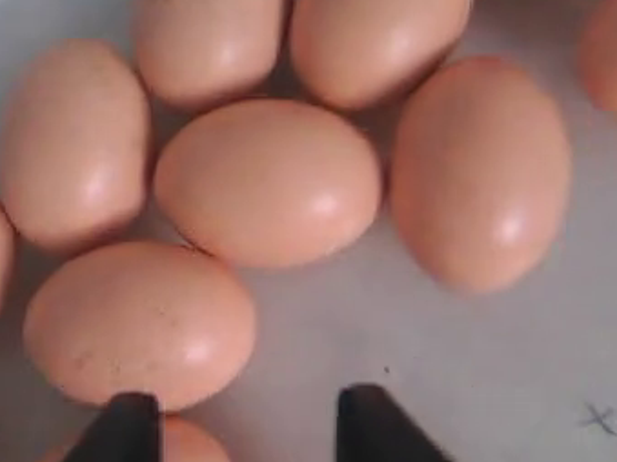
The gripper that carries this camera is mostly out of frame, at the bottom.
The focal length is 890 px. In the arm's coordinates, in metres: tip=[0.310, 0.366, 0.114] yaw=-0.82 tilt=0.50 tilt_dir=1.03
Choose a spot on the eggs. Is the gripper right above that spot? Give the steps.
Eggs: at (266, 182)
Going straight down, the gripper lands at: (302, 382)
Gap right in the picture ≈ -0.007 m
Gap up in the picture ≈ 0.050 m
Picture right, in the arm's axes = (cos(yaw), sin(yaw)) = (cos(-0.82), sin(-0.82)) = (0.682, -0.731)
Picture up, in the arm's axes = (-sin(yaw), cos(yaw)) = (0.731, 0.682)
Move = gap right · picture right + gap up · picture up = -0.007 · (0.682, -0.731) + 0.050 · (0.731, 0.682) = (0.032, 0.039) m
Target = tip + move = (0.310, 0.366) + (0.032, 0.039) = (0.342, 0.405) m
Length of the move = √(0.032² + 0.039²) = 0.050 m
Lined up (within 0.02 m)? 0.050 ≥ 0.02, so no
